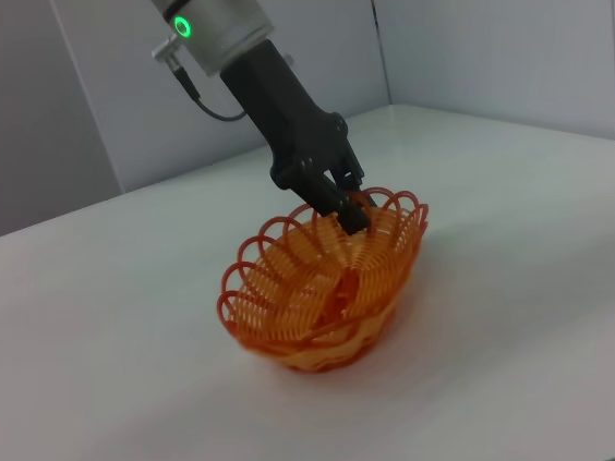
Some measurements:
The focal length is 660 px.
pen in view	NO
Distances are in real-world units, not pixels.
distance between the spot at (613, 69) and the spot at (435, 117)	25.3 centimetres
the spot at (600, 241) to the basket @ (323, 283) dist	18.0 centimetres
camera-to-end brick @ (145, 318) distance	Can't see any end brick
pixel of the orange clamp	Not in this picture
depth to the spot at (222, 203)	68.6 centimetres
